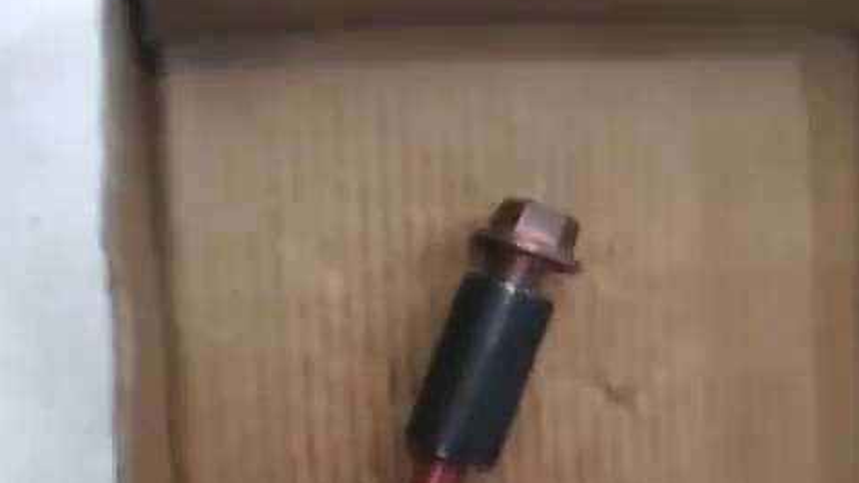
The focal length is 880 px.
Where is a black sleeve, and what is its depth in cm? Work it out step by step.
Location: (483, 375)
Edges: (446, 461), (510, 285)
Size in the image = √((510 − 446)² + (461 − 285)²) = 187 px
True size ≈ 3.3 cm
Distance from the camera = focal length × true size ÷ size in the image = 880 × 3.3 ÷ 187 = 15.5 cm
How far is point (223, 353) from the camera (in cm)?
16.5
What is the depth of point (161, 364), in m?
0.159
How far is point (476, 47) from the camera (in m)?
0.170
